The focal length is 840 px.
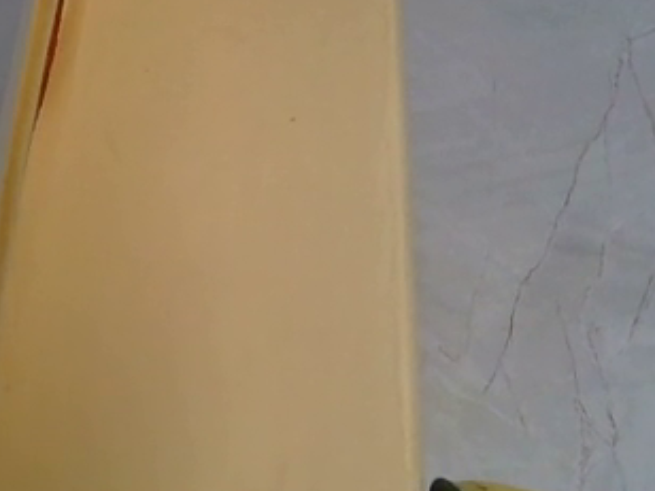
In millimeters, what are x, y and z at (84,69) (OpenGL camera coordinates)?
(-27, 20, -91)

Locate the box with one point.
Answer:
(200, 230)

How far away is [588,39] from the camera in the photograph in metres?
0.23

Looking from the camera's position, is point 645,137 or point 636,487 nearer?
point 636,487

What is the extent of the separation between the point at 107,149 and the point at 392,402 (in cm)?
3.9

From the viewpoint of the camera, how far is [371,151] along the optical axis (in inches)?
3.54

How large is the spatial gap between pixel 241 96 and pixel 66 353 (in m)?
0.03

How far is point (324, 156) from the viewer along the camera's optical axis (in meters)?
0.09

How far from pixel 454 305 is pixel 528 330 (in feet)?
0.05

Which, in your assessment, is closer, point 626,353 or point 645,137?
point 626,353

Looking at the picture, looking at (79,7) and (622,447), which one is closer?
(79,7)

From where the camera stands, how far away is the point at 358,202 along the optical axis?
0.287 ft

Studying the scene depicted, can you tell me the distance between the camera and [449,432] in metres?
0.18

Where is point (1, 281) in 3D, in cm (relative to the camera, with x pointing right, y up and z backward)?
(-3.2, -0.4, -7.8)

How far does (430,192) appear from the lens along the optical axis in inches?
8.14

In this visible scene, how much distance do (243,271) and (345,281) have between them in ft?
0.03

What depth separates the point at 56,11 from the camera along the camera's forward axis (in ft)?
0.31

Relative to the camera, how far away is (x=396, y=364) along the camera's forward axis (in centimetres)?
8.1
